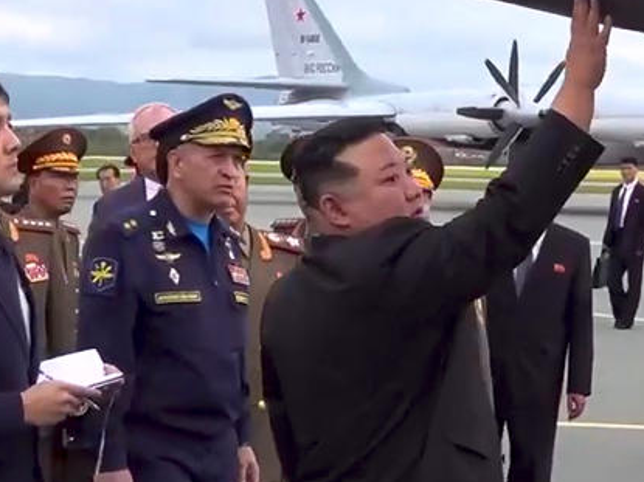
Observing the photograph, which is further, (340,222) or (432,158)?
(432,158)

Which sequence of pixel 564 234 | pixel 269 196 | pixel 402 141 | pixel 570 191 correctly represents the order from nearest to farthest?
1. pixel 570 191
2. pixel 402 141
3. pixel 564 234
4. pixel 269 196

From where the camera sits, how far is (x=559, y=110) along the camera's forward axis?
259cm

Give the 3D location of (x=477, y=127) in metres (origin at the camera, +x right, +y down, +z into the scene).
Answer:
(3.76, -2.74, 36.71)

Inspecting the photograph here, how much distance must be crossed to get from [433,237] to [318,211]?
1.07ft

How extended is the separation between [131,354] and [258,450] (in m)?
0.86

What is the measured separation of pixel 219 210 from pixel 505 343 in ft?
8.09

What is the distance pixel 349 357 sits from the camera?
8.97ft

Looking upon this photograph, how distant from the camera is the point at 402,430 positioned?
109 inches

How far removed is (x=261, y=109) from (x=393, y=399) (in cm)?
4417

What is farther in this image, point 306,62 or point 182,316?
point 306,62

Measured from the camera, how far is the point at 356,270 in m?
2.68

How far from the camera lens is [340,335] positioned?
273 cm

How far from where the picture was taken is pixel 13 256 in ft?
10.7

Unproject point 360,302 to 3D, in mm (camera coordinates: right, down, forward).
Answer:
(69, 111, 2689)

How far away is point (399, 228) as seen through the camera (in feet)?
8.93

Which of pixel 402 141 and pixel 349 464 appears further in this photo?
pixel 402 141

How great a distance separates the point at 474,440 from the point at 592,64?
708 mm

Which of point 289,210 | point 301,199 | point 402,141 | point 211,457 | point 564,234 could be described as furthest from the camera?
point 289,210

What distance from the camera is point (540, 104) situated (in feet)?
120

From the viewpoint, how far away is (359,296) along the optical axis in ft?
8.80

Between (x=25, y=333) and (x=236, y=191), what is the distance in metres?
1.07

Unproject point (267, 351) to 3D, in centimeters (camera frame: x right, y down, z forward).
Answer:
(-11, 22, 295)
